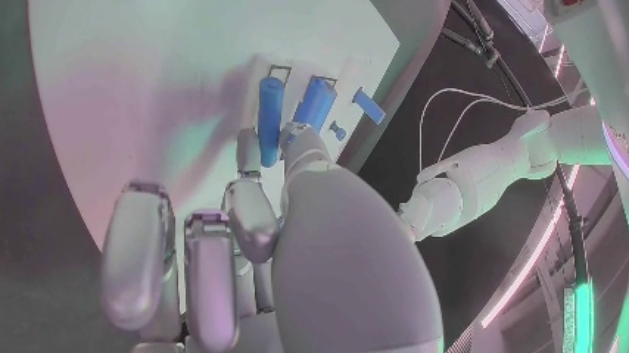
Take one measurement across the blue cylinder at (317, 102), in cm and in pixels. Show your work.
Real size ≈ 2.3 cm
Edge pixels: (304, 96), (331, 109)
Size in the image = √((331 - 304)² + (109 - 96)²) = 30 px
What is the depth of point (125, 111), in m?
0.071
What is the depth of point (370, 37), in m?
0.188
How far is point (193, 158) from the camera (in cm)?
12.2
